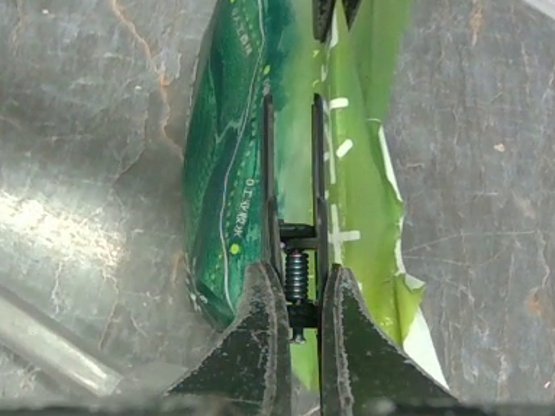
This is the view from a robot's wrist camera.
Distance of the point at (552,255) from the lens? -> 48.0 cm or so.
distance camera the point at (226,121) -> Somewhere near 31.3 cm.
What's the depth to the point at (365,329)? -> Roughly 10.3 cm from the viewpoint.
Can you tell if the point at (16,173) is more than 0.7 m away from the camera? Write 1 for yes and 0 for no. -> 0
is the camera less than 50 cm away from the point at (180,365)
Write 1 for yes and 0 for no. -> 1
